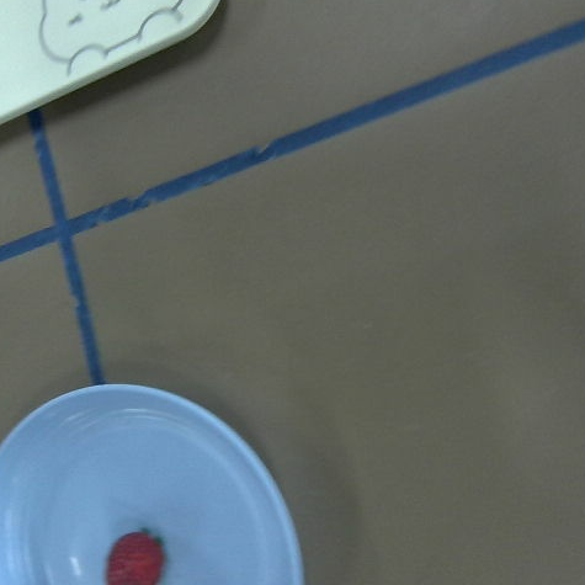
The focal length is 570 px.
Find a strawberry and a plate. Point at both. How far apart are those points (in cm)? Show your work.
Strawberry: pixel (136, 560), depth: about 33.0 cm
Plate: pixel (111, 461), depth: about 34.0 cm
Gap across the image: about 5.7 cm
Depth gap = 34.0 - 33.0 = 1.0 cm
Straight-line distance = sqrt(gap across the image^2 + depth gap^2) = sqrt(5.7^2 + 1.0^2) = 5.8 cm
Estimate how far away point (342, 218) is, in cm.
30.8
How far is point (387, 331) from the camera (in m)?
0.302
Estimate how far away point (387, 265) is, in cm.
30.2
